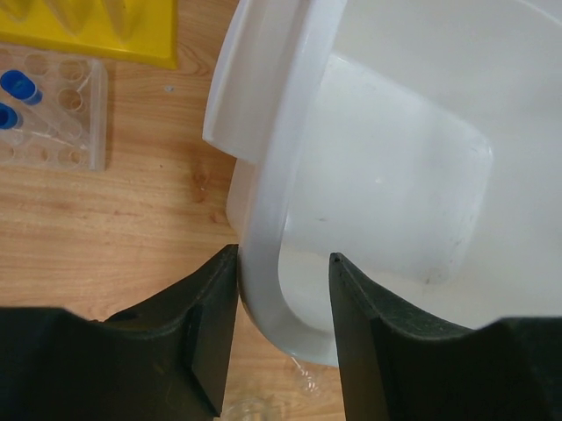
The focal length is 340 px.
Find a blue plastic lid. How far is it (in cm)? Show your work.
Location: (16, 83)
Opposite edges: (13, 96), (29, 78)
Apparent size = sqrt((29 - 13)**2 + (96 - 78)**2) = 24 px
Real size ~ 1.2 cm
Depth = focal length * real size / apparent size = 340 * 1.2 / 24 = 17.0 cm
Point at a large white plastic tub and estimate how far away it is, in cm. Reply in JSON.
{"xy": [391, 127], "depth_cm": 34.3}
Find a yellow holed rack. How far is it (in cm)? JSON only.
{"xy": [124, 30], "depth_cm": 22.9}
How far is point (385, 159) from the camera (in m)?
0.346
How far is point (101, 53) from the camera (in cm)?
25.1
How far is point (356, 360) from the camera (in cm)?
8.9
